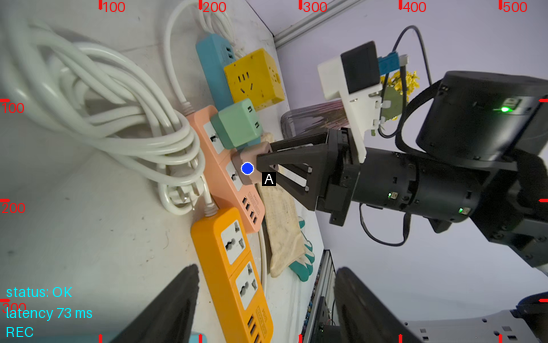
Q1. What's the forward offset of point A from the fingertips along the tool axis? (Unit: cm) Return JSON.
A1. {"value_cm": 15.1}

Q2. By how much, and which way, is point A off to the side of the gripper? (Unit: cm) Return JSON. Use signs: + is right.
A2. {"right_cm": -2.7}

